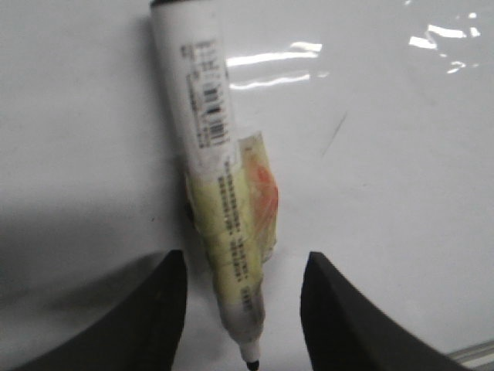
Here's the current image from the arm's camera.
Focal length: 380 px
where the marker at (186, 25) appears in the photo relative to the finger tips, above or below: above
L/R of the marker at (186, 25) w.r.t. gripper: left
